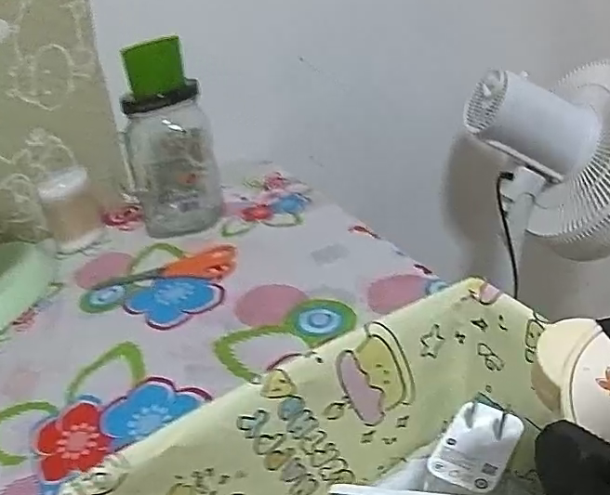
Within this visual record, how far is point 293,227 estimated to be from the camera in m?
0.523

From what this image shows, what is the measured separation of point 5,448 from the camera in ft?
1.059

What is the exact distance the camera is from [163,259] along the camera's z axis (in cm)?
50.6

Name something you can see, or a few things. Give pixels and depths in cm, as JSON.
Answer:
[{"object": "white floor fan", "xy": [585, 162], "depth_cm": 65.9}, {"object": "yellow cartoon-print fabric box", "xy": [194, 460], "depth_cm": 18.6}, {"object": "white charger plug", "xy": [473, 446], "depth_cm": 20.4}, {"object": "small cup", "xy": [69, 209], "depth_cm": 54.0}]

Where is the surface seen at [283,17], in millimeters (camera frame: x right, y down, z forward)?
(-29, -279, 644)

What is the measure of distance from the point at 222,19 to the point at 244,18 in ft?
0.081

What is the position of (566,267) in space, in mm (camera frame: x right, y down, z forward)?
(526, 16, 1083)

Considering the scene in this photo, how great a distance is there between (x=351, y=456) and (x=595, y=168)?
0.569 m

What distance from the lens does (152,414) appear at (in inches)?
13.03

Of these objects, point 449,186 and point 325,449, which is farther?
point 449,186

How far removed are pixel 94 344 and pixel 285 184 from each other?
11.25 inches

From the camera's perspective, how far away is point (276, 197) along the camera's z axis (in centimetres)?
59.1

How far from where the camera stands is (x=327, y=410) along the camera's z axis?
21.4 cm

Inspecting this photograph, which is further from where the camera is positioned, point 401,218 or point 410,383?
point 401,218

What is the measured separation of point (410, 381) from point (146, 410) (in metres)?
0.182

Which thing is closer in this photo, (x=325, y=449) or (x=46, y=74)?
(x=325, y=449)

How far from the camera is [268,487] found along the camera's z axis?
20.6 centimetres

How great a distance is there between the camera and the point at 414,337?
0.229m
